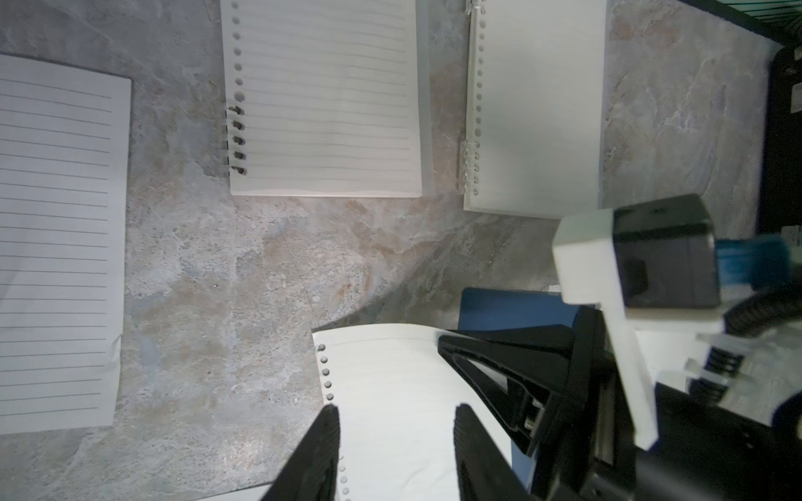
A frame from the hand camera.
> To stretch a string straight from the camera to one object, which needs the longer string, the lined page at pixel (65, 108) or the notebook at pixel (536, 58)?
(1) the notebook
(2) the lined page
1
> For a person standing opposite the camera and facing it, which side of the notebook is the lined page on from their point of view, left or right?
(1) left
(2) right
2
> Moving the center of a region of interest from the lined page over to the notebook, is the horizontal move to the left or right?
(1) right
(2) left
1
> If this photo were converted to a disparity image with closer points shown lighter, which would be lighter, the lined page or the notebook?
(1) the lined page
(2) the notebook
1
